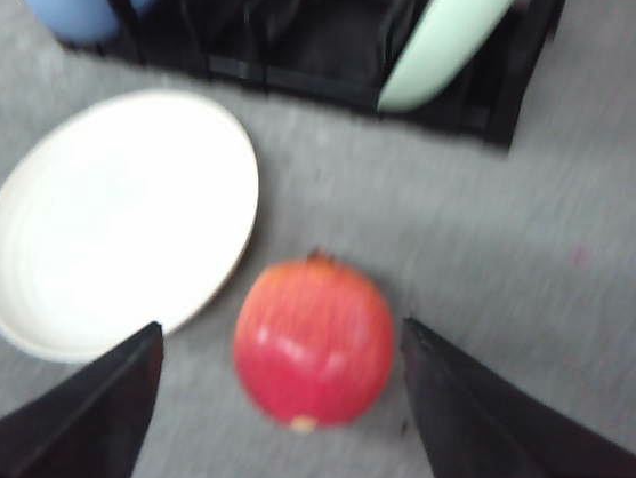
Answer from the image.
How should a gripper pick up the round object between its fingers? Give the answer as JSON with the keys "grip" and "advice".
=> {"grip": "gentle, from both sides", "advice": "Close slowly around the middle and avoid squeezing hard, so it doesn't bruise or roll away."}
How wide is the pomegranate at pixel column 315, row 341 where the fingers would close on it (millimetres)?
=> 73
How far do you reckon the pomegranate at pixel column 315, row 341 is from the white plate at pixel column 121, row 221 (millimetres)?
=> 206
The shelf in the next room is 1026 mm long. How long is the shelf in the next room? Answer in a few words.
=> 1026 mm
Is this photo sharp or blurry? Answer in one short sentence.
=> The photo is blurry.
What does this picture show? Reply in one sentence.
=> A round red fruit sits on a grey surface beside a white plate, with a black rack at the top and two dark gripper fingers at the bottom.
